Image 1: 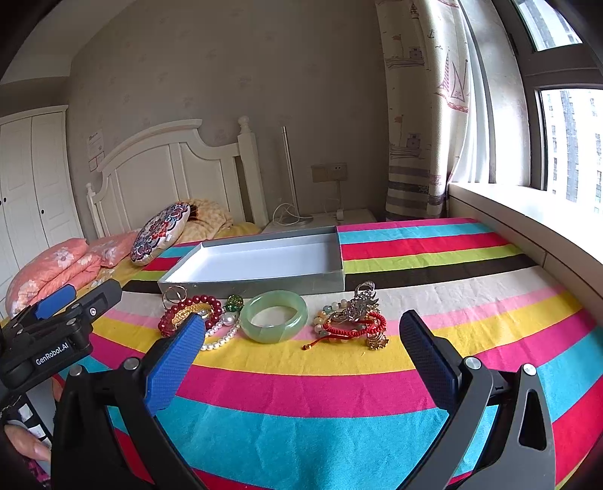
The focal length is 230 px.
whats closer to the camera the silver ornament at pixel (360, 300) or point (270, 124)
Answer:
the silver ornament at pixel (360, 300)
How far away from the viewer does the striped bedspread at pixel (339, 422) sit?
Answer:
13.9 centimetres
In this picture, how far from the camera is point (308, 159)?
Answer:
109.3 centimetres
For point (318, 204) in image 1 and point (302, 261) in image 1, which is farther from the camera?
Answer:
point (318, 204) in image 1
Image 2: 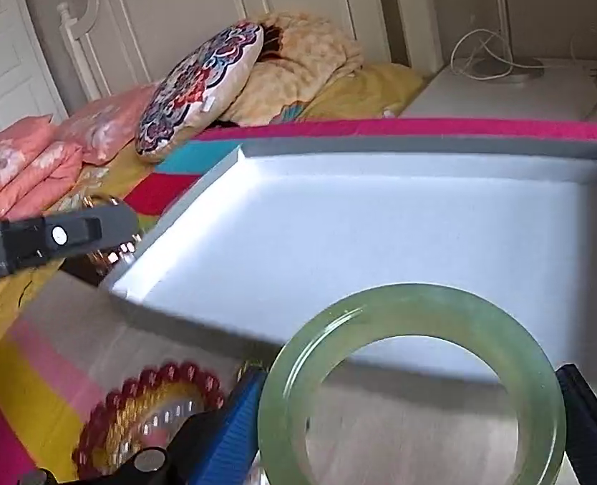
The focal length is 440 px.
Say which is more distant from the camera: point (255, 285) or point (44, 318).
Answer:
point (44, 318)
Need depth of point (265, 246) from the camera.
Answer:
29.3 centimetres
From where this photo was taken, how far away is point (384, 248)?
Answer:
25.0 centimetres
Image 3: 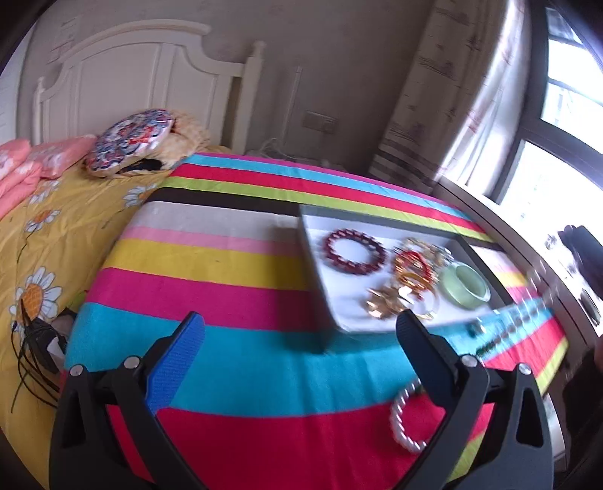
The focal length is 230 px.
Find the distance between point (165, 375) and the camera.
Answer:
6.6 centimetres
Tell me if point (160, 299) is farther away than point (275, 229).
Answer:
no
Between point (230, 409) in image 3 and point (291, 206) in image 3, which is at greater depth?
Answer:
point (291, 206) in image 3
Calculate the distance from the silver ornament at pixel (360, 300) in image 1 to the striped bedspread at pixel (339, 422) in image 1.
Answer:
12.7 centimetres
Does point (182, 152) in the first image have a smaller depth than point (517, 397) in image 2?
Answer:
no
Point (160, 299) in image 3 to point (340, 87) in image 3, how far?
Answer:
119.1 centimetres
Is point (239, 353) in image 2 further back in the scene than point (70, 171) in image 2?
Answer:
no
